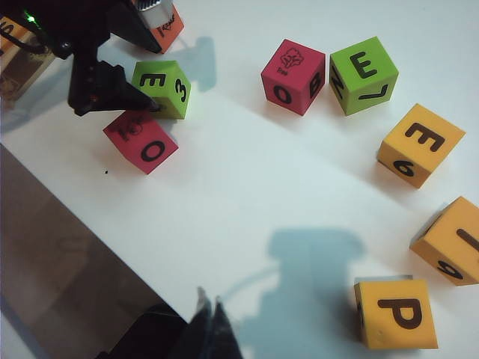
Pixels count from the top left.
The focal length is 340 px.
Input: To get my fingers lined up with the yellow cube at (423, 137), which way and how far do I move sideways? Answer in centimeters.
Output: Right 16.6 cm.
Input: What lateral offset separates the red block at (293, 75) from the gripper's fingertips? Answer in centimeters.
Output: Right 5.5 cm.
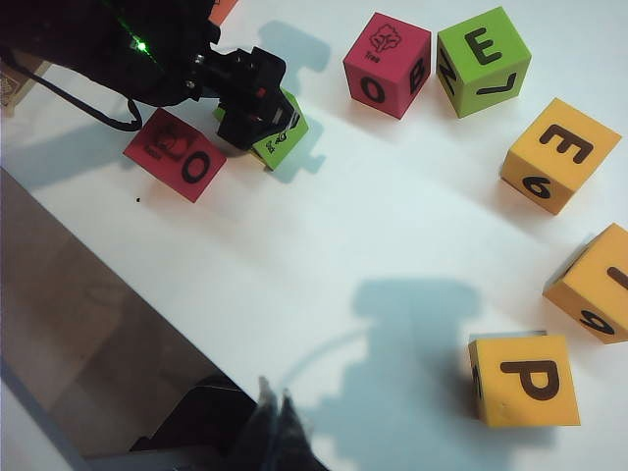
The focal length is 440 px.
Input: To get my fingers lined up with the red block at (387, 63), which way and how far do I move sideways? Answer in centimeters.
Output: Right 5.4 cm.
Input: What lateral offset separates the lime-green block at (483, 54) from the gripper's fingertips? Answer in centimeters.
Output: Right 12.3 cm.
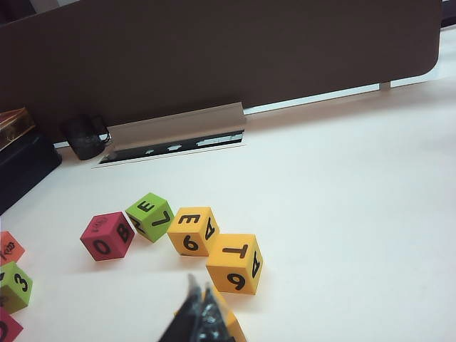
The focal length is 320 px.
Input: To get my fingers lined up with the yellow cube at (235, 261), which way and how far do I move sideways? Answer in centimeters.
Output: Right 0.9 cm.
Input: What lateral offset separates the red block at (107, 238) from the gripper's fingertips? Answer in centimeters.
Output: Left 18.2 cm.
